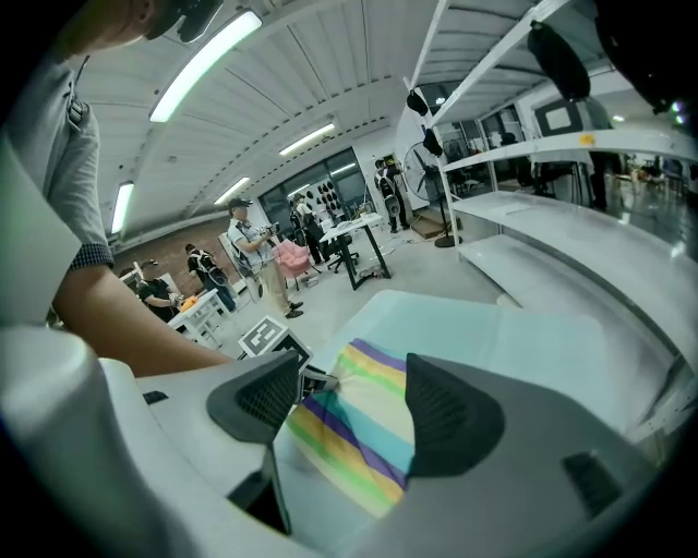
the point at (461, 145) depth estimate - 11.0 feet
the point at (309, 261) depth estimate - 9.9 feet
the point at (220, 254) depth estimate - 13.9 feet
the point at (332, 246) depth estimate - 9.0 feet
the point at (372, 173) depth estimate - 13.2 feet
the point at (405, 410) depth estimate - 0.7 feet
the point at (328, 347) depth value - 1.4 feet
